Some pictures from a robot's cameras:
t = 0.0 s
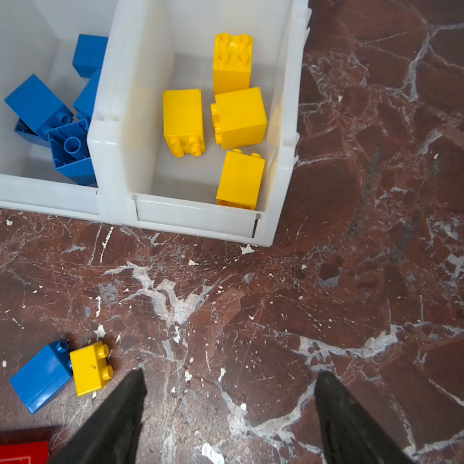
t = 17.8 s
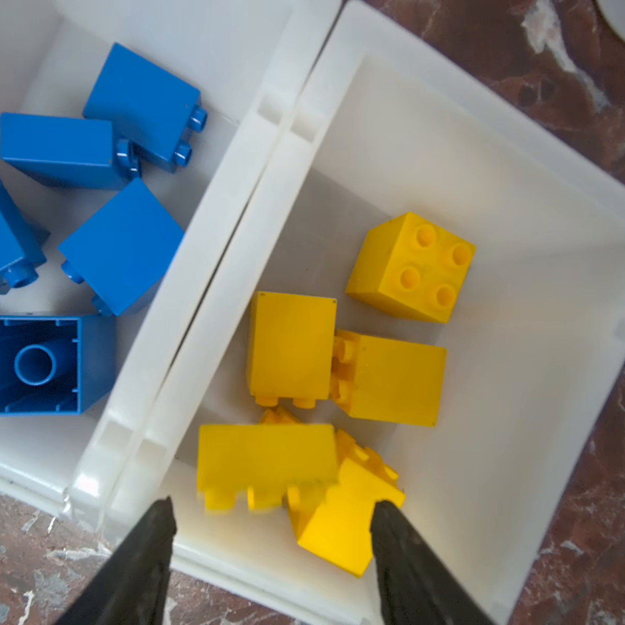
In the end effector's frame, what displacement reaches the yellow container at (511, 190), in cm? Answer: 8.1 cm to the right, then 7.0 cm up, then 5.7 cm forward.
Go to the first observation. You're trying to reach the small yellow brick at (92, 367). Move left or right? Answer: Left.
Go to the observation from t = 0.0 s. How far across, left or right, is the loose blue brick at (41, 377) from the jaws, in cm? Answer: 14.2 cm to the left.
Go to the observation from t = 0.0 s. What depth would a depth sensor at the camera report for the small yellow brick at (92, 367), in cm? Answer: ~20.5 cm.
